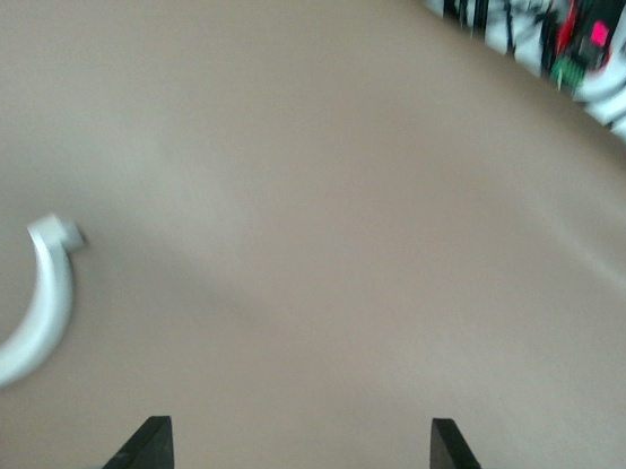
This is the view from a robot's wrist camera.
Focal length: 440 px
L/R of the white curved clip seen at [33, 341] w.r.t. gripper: left
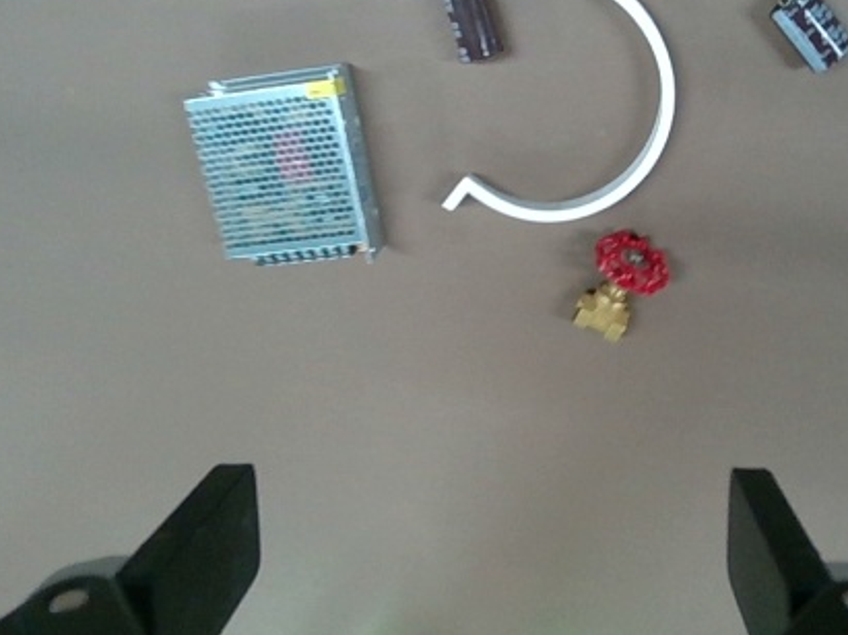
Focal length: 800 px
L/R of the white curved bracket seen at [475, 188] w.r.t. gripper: left
